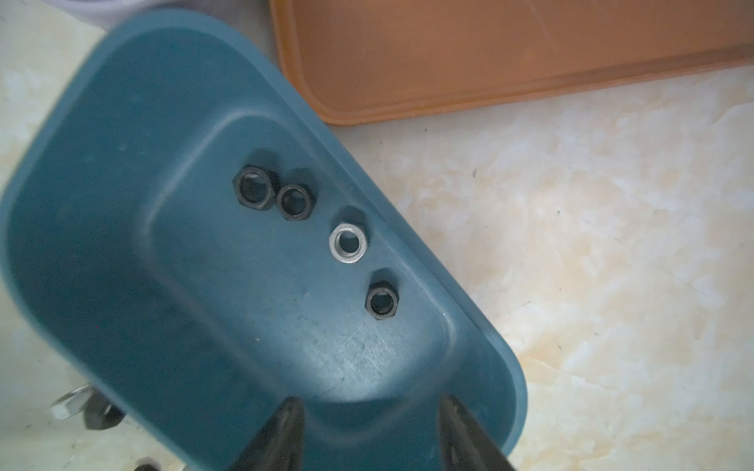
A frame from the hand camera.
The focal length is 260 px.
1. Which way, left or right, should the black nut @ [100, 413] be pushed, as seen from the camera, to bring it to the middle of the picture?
right
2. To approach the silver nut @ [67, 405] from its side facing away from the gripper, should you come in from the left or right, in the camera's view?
left
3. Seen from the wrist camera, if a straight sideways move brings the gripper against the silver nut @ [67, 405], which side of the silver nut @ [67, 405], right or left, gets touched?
right
